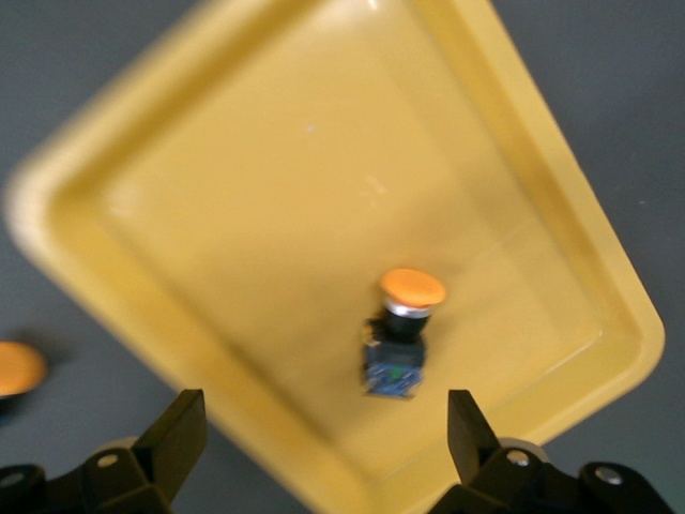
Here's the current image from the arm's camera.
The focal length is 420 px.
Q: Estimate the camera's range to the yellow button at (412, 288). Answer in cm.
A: roughly 24.3 centimetres
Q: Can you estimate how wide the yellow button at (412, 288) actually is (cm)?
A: roughly 3.8 centimetres
